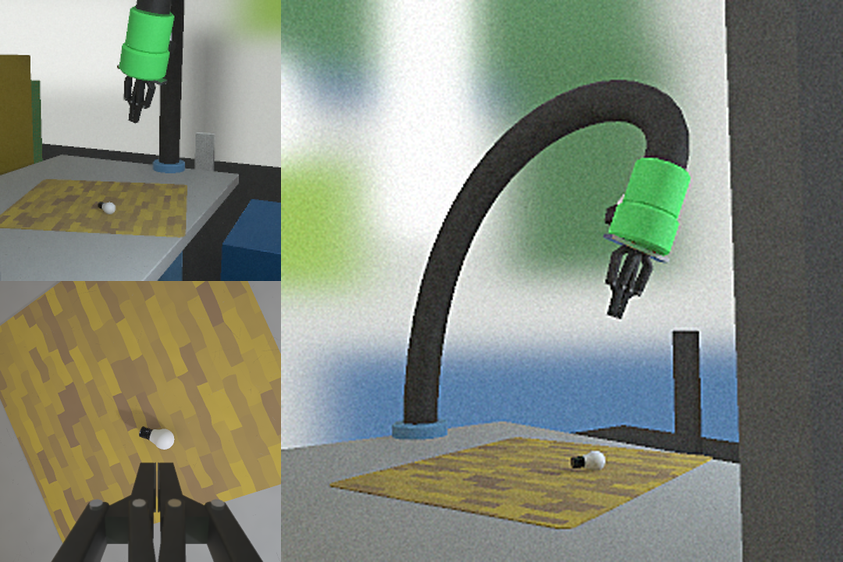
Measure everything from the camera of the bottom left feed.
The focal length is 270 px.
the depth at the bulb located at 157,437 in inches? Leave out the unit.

12.0

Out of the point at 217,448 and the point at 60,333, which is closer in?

point at 217,448

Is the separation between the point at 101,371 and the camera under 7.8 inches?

No.

